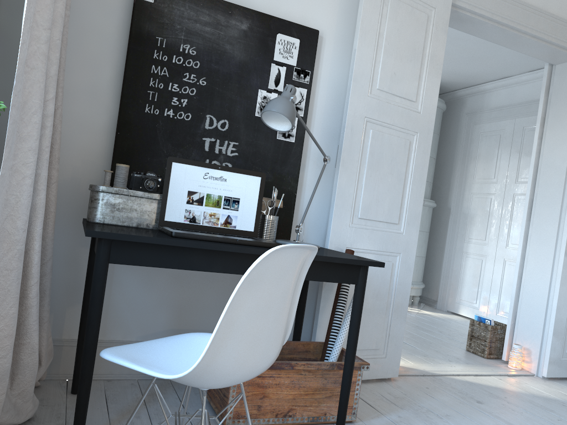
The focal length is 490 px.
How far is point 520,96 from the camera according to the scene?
5.51 meters

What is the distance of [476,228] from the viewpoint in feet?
19.0

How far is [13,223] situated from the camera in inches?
57.9

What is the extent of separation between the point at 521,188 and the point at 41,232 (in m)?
5.00

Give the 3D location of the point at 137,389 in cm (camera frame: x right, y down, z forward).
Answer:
(-67, 78, 227)

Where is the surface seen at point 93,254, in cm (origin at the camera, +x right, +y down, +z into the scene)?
(-82, 14, 211)

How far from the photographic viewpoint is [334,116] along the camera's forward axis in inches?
109

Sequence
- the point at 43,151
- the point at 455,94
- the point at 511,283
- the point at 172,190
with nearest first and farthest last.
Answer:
1. the point at 43,151
2. the point at 172,190
3. the point at 511,283
4. the point at 455,94

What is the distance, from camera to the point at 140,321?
2.42 metres

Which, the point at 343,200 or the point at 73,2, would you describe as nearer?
the point at 73,2

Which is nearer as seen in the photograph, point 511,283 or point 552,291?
point 552,291

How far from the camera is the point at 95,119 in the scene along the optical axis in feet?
7.50

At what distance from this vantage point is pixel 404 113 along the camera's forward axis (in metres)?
2.82

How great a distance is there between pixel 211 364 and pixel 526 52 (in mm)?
3442

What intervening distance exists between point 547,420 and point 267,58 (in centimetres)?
244

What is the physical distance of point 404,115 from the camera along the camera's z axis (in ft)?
9.25

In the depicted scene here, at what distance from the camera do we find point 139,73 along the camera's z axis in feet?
7.52

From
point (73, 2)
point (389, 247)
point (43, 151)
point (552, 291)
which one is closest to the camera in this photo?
point (43, 151)

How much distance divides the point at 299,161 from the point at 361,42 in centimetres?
71

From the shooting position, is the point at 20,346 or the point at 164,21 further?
the point at 164,21

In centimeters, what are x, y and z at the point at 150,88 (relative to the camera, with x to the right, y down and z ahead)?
(-63, -63, 232)

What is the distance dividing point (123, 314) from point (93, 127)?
35.5 inches

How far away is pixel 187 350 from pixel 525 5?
312cm
